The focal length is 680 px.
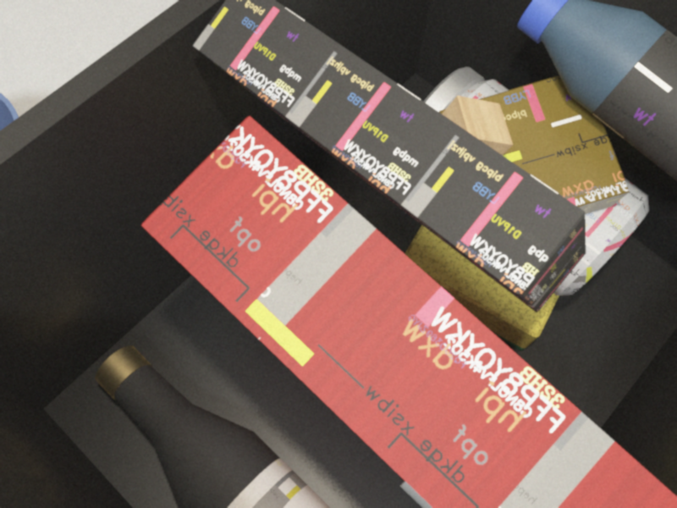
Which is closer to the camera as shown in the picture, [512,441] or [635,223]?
[512,441]

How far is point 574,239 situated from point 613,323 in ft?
0.852

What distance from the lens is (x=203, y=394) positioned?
452mm

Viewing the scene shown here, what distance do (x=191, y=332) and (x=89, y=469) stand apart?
4.26 inches

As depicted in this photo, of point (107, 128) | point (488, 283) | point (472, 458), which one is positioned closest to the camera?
point (472, 458)

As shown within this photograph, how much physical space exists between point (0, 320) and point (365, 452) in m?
0.231

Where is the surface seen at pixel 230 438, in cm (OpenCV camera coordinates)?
(-6.2, 10.5, 39.0)

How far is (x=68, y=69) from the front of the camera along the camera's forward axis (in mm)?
554

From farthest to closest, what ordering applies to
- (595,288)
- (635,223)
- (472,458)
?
1. (595,288)
2. (635,223)
3. (472,458)

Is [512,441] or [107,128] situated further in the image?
[107,128]

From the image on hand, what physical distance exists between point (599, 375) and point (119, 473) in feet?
1.057

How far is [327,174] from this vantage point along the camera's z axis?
1.707 feet

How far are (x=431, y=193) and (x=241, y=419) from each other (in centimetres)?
25.4

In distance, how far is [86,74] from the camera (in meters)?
0.287

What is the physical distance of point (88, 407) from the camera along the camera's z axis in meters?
0.446

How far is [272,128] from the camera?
42.9 cm

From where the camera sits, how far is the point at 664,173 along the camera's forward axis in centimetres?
44.1

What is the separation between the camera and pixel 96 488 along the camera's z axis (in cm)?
37.4

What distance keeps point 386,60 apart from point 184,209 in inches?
11.12

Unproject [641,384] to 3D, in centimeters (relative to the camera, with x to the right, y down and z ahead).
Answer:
(19.6, 8.5, 44.3)

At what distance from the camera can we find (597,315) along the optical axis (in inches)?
19.01

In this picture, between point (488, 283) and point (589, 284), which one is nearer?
point (488, 283)

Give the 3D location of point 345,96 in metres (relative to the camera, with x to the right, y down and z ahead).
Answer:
(0.003, -0.062, 0.270)
